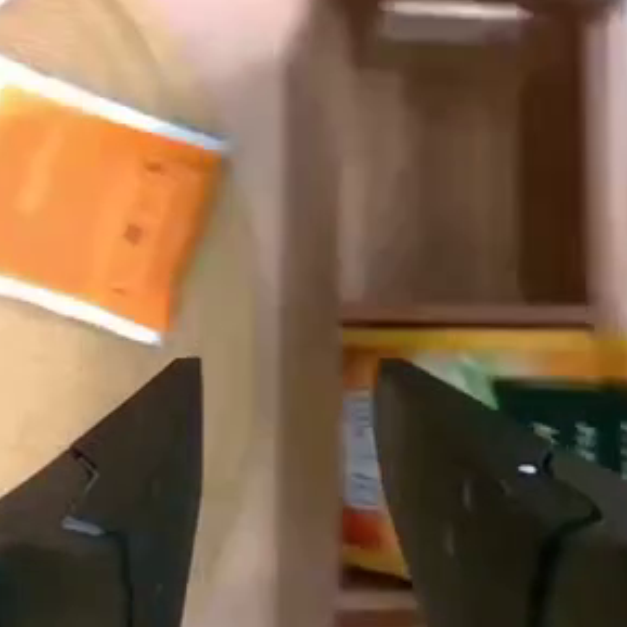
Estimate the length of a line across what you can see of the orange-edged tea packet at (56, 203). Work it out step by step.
True size ≈ 6.4 cm
Edges: (23, 299), (94, 97)
Size in pixels = √((94 - 23)² + (299 - 97)²) = 214 px
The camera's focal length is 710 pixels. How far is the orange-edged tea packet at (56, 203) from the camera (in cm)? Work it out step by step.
Depth = focal length × true size / size in pixels = 710 × 6.4 / 214 = 21.2 cm
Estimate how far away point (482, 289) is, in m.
0.218
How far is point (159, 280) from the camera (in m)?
0.209
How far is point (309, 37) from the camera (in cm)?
22.3
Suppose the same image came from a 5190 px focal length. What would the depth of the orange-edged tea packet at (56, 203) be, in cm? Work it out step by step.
Depth = focal length × true size / size in pixels = 5190 × 6.4 / 214 = 155.2 cm
